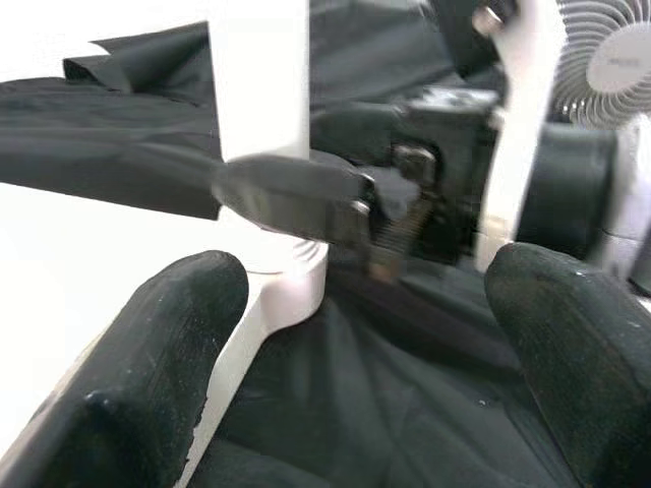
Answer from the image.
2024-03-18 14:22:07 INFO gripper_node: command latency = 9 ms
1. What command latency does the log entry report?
The log entry reports a command latency of 9 ms.
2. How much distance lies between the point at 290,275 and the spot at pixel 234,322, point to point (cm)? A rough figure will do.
9 cm
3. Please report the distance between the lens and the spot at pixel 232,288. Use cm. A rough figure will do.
9 cm
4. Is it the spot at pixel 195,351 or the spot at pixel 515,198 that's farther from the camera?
the spot at pixel 515,198
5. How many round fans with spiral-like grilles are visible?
One fan
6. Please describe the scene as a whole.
Two dark, rounded gripper fingers extend into the foreground from the lower left and lower right. Between and beyond them are white structural parts and a blurred black mechanical assembly, set against wrinkled black material and a bright white surface. Part of a pale fan is visible in the upper right corner.
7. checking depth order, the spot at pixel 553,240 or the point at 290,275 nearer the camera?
the spot at pixel 553,240
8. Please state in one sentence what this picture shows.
The picture shows a close-up view past two dark gripper fingers towards white curved parts and a black mechanical device in front of dark, wrinkled sheeting.
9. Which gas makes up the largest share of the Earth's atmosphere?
Nitrogen
